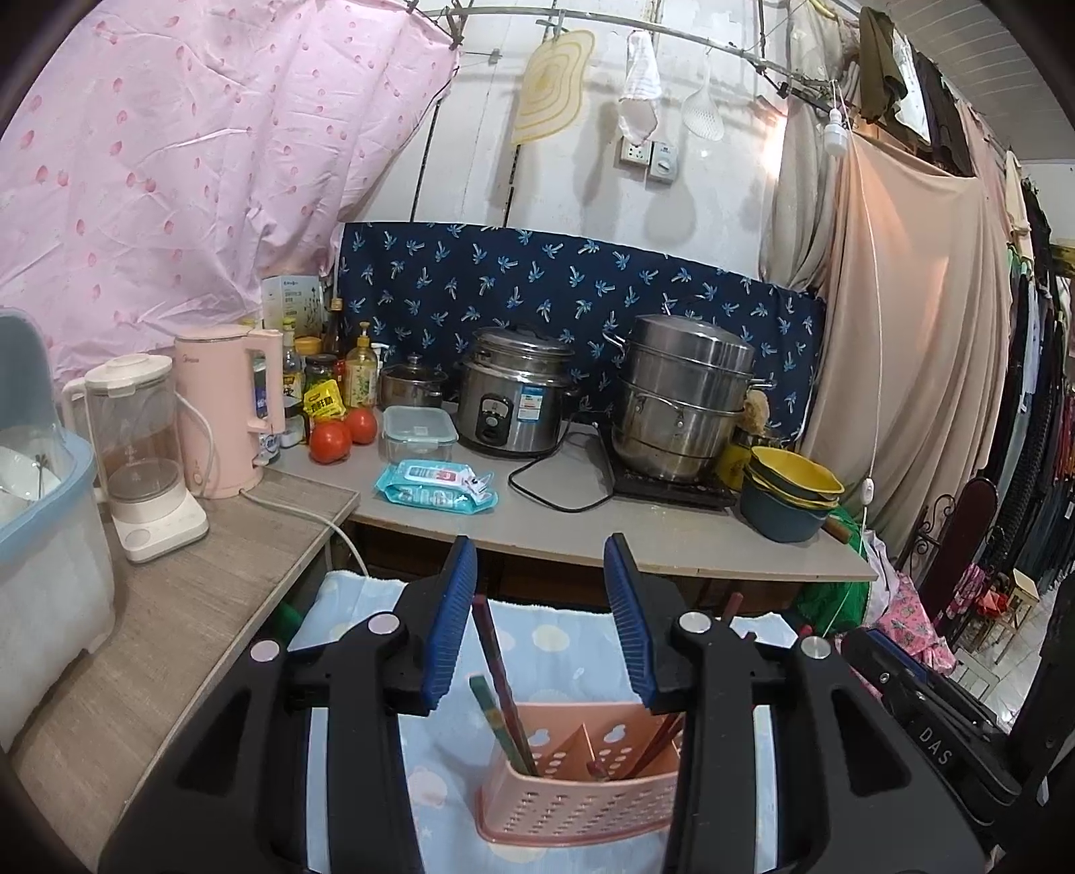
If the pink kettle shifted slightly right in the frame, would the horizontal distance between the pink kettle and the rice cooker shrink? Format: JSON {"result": "yes"}
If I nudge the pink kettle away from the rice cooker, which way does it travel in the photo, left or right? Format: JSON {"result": "left"}
